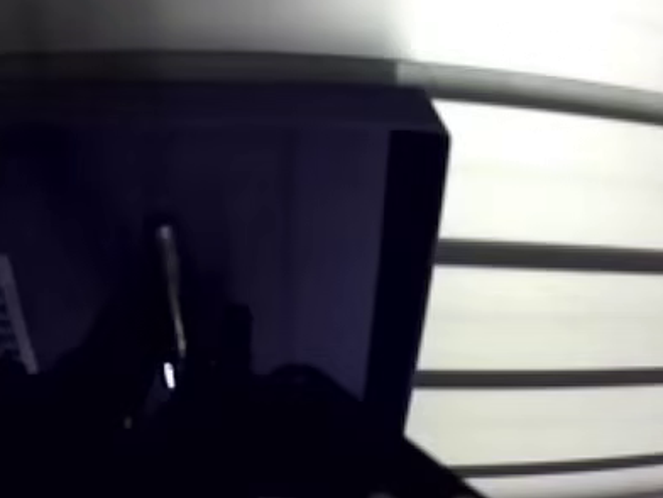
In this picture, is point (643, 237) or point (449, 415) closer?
point (643, 237)

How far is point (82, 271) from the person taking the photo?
0.176 meters

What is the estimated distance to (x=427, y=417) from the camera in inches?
8.74

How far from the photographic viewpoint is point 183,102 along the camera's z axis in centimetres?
14.0

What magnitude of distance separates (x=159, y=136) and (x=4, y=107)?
0.040 m

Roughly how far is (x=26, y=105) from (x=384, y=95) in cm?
8.4

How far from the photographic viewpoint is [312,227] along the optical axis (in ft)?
0.562

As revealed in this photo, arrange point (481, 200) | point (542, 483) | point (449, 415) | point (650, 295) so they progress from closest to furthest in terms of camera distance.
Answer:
point (481, 200) → point (650, 295) → point (449, 415) → point (542, 483)

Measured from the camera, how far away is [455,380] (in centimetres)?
21.6

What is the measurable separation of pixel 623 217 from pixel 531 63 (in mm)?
58

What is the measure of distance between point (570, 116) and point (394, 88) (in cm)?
5.1

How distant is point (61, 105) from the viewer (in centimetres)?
13.7

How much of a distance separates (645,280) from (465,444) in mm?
89

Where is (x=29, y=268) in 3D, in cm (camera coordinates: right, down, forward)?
(-8.8, 0.6, 17.4)

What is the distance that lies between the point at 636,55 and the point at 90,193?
151mm

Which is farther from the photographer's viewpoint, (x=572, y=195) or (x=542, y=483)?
(x=542, y=483)

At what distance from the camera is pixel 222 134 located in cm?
15.7

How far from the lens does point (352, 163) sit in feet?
0.531

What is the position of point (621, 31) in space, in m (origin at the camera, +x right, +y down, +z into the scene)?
(0.077, -0.057, 0.152)

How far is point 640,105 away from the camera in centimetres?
16.8

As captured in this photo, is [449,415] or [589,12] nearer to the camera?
[589,12]

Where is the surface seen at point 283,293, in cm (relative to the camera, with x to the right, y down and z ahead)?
(-1.3, 1.2, 18.0)

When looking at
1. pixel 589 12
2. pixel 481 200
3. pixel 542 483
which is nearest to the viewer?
pixel 589 12
